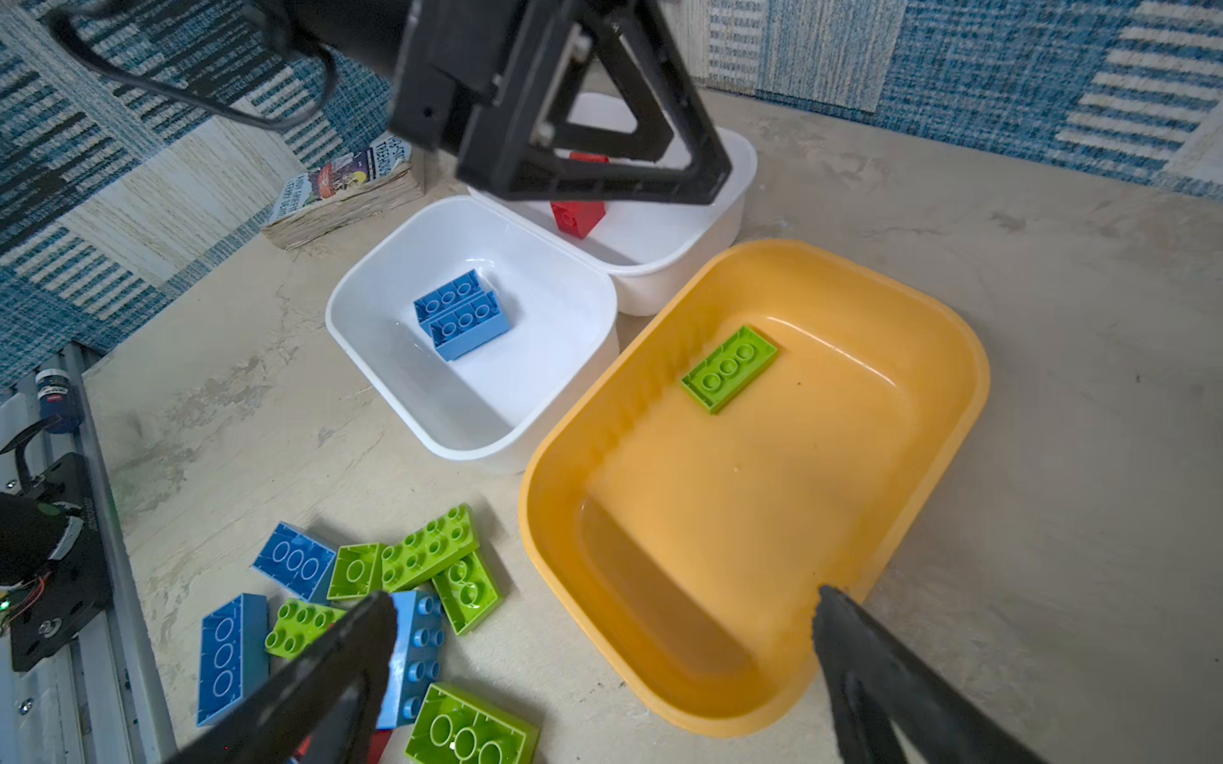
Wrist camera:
### If the green brick at pixel [720, 377] is tapped gently on its left side as the camera sees it, so it shifts a bit, are the blue brick at pixel [236, 627] and the green brick at pixel [720, 377] closer together or further apart afterwards?
further apart

### If this picture were rotated 90 degrees clockwise, which of the blue brick at pixel [236, 627] or the green brick at pixel [720, 377] would be further left?
the blue brick

